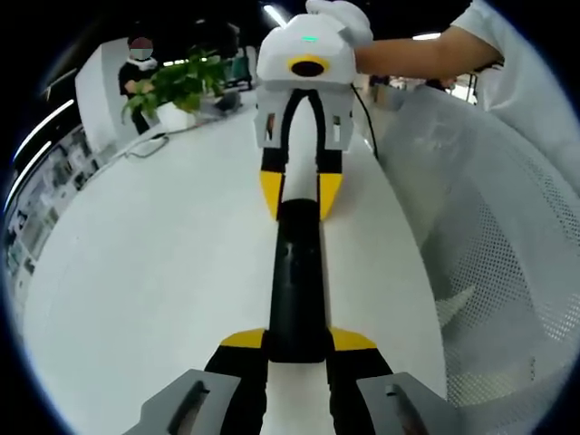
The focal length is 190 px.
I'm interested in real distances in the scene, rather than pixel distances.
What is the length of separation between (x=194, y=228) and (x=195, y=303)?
92 mm

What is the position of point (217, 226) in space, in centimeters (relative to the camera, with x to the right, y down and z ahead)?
(-9.0, -0.9, 19.8)

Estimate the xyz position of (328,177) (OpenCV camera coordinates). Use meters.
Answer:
(0.027, -0.052, 0.170)

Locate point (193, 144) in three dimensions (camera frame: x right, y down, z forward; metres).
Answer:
(-0.267, -0.226, 0.393)

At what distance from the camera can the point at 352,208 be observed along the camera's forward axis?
0.206 metres

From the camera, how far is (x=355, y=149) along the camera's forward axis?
311mm

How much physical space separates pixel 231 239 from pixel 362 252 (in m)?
0.127

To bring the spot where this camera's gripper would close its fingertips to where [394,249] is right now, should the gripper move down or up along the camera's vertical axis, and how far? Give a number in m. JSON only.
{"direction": "up", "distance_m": 0.036}

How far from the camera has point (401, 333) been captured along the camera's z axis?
117 mm

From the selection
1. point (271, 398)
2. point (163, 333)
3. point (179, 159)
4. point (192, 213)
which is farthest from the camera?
point (179, 159)

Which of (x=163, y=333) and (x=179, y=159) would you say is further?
(x=179, y=159)

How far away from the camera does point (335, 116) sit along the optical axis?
15.2 centimetres

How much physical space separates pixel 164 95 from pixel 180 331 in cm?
62.7

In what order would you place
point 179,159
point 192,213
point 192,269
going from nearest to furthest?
1. point 192,269
2. point 192,213
3. point 179,159

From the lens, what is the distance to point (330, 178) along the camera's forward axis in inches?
6.74

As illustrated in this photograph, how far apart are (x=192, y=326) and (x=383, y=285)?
16.2cm

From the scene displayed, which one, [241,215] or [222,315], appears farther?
[241,215]

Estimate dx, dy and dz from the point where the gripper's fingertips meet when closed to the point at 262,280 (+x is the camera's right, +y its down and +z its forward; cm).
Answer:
(-2.8, -1.2, 3.1)

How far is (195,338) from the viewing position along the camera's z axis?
11.9cm

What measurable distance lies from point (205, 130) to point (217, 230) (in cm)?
46.7

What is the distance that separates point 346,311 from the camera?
0.133 m

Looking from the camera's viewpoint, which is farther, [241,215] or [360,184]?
[360,184]

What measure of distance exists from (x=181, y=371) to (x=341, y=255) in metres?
0.170

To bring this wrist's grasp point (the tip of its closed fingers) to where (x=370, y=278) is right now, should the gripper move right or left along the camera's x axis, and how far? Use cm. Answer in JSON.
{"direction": "right", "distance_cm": 6.2}

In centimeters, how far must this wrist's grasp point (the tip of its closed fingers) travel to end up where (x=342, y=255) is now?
6.7

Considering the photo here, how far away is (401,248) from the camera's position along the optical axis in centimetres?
16.8

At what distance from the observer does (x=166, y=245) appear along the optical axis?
0.598 ft
